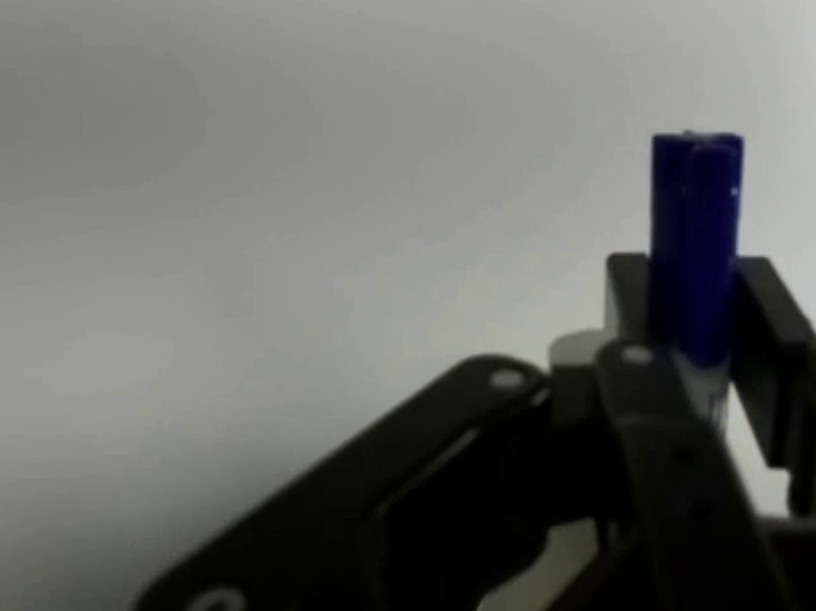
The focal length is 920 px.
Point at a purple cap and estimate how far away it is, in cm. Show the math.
Pixel: (696, 239)
Endpoints: (693, 364), (698, 134)
Size in the image = √((698 - 693)² + (364 - 134)²) = 230 px
Physical size ≈ 3.7 cm
Distance from the camera = focal length × physical size / size in the image = 920 × 3.7 / 230 = 14.8 cm
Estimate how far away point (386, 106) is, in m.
0.306
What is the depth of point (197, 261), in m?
0.280
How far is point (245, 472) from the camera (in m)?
0.286
